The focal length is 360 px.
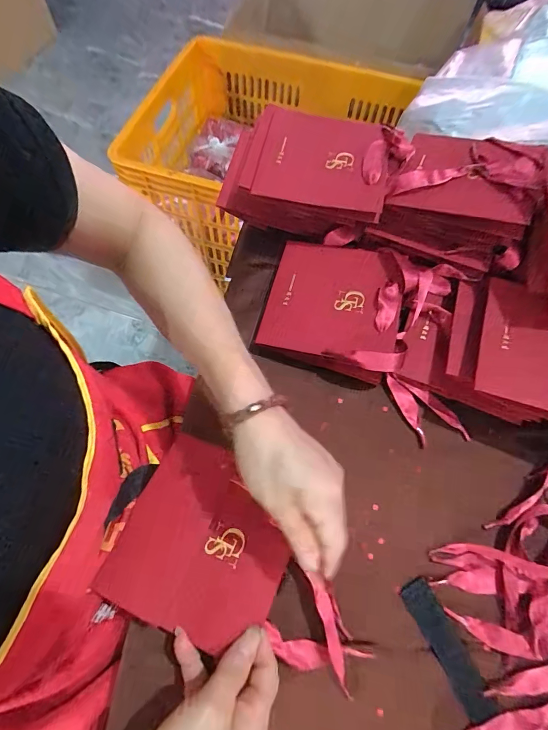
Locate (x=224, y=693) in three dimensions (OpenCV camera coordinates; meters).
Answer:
(-0.031, 0.205, 0.226)

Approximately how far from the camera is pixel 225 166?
93.2 centimetres

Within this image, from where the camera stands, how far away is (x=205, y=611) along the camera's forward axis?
27.6 centimetres

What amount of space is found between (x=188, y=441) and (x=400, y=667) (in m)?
0.250

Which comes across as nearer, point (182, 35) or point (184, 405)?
point (184, 405)

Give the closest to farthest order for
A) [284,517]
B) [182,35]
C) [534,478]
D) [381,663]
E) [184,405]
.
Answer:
[284,517]
[381,663]
[534,478]
[184,405]
[182,35]

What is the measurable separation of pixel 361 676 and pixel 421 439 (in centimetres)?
20.2

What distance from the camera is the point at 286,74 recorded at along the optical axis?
0.887 metres

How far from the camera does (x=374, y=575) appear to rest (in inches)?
12.29

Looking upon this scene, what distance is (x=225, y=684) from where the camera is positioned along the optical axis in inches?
9.06

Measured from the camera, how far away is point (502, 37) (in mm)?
761

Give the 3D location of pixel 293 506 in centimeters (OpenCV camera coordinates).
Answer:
(1.3, 9.1, 23.2)

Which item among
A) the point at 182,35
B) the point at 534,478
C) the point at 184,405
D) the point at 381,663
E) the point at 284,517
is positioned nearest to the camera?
the point at 284,517

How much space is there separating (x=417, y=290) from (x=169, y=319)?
25.5cm

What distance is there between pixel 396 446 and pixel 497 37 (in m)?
0.952

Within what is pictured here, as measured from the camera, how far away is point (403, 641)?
293 millimetres

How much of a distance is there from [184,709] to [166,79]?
132.8 cm

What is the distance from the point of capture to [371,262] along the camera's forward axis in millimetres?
403

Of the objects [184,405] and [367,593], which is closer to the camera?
[367,593]

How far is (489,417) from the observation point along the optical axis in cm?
36.7

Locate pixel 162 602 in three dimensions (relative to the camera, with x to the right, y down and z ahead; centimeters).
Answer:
(-8.5, 18.2, 27.6)

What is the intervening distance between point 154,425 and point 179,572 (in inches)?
6.08
